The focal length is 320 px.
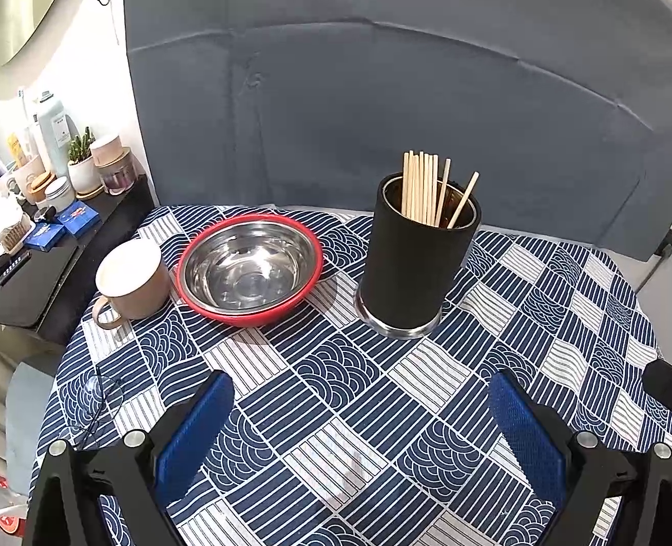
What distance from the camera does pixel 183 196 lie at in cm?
53.0

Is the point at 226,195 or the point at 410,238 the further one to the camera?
the point at 226,195

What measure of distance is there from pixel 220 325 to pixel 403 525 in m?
0.30

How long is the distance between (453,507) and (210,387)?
28.0 cm

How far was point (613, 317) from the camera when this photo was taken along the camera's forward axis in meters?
0.41

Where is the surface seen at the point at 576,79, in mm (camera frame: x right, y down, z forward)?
(356, -303, 305)

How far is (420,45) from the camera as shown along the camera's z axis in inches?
12.88

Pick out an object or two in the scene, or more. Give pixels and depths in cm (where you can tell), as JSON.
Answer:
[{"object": "blue-and-white patterned cloth", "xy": [361, 412], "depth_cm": 30.6}, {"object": "beige mug", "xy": [130, 281], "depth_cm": 32.6}, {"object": "black side shelf", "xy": [42, 279]}, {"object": "black cylindrical holder", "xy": [415, 268], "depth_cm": 30.2}]

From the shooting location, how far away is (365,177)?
1.608ft

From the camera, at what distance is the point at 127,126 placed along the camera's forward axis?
1.391ft

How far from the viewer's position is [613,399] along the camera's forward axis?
296 mm

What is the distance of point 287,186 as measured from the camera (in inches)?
20.08

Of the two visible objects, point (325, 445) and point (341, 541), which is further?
point (325, 445)

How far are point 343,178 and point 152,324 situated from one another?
1.180 ft

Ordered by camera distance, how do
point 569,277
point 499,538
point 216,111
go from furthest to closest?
point 569,277 → point 216,111 → point 499,538

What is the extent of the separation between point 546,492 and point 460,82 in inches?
18.07

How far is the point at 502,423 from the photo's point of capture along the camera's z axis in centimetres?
9.0

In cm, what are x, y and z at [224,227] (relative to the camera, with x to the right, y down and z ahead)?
(-15.5, -6.3, 41.5)
